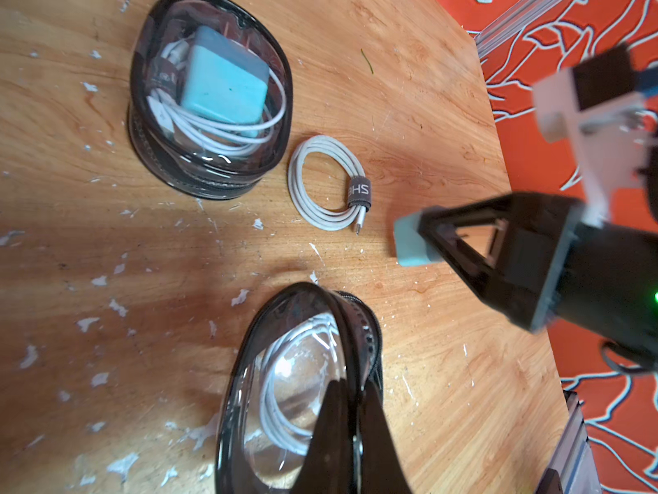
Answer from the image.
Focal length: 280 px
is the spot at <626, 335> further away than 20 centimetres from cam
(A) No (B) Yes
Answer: A
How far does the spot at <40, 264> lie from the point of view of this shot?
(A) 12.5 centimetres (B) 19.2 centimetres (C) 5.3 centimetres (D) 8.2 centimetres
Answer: A
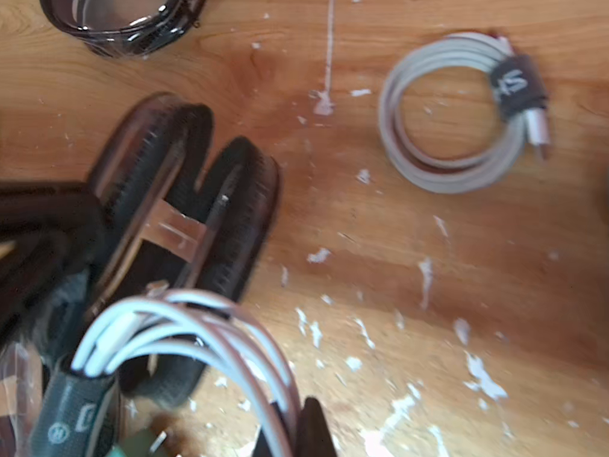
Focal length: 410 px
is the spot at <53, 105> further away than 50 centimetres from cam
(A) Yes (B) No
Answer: B
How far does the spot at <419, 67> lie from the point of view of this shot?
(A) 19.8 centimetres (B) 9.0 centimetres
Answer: A
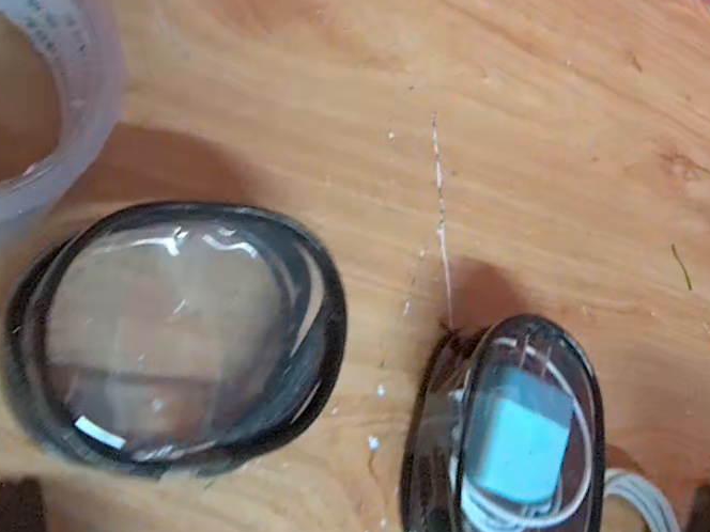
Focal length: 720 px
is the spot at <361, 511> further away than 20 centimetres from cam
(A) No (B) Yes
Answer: B
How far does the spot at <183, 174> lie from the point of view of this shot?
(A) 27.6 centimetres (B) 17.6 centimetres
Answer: A
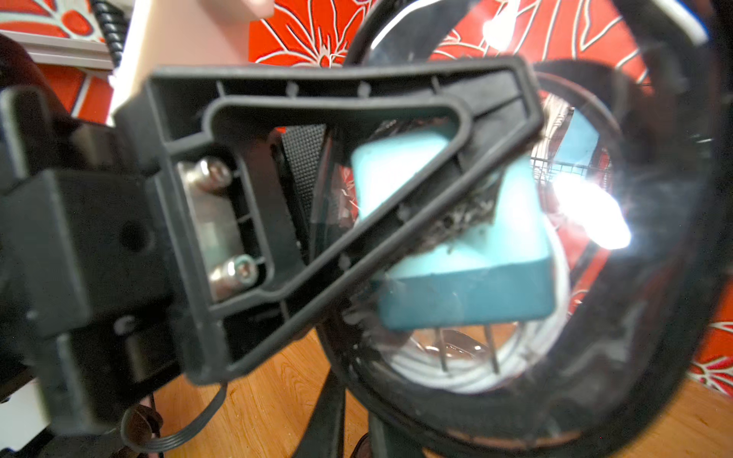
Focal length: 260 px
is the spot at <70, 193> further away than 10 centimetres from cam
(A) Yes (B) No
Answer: B
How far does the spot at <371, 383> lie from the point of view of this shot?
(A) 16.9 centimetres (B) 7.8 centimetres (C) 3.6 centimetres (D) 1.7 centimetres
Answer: B
